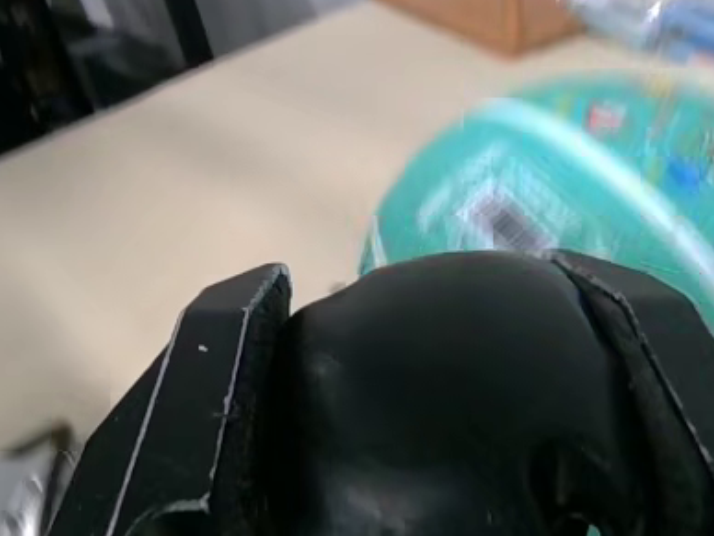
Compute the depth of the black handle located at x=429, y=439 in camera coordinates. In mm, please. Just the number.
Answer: 66
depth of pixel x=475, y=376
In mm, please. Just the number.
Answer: 69
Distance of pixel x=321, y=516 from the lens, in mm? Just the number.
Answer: 66
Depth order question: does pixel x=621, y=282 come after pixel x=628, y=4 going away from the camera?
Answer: No
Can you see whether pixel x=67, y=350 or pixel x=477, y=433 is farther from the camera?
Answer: pixel x=67, y=350
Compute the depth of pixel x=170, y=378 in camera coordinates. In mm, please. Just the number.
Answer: 70
